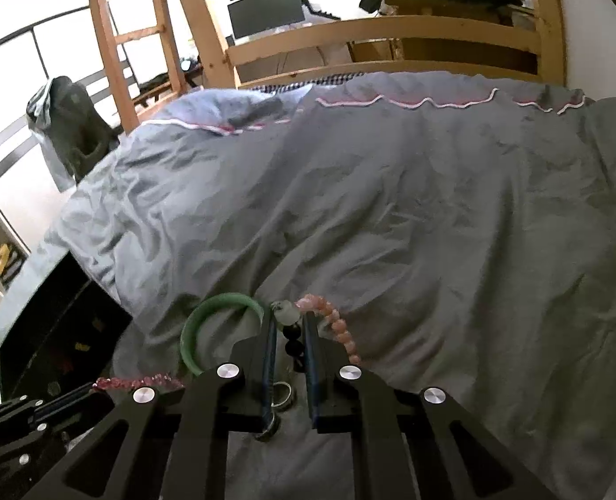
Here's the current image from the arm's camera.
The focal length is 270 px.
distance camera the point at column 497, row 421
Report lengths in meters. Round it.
0.10
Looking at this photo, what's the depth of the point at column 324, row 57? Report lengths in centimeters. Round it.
161
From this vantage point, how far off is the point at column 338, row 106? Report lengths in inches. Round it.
16
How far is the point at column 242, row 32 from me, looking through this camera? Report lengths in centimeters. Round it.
143
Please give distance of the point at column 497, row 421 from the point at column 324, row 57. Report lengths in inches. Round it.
83
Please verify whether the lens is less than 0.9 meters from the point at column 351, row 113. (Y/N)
Y
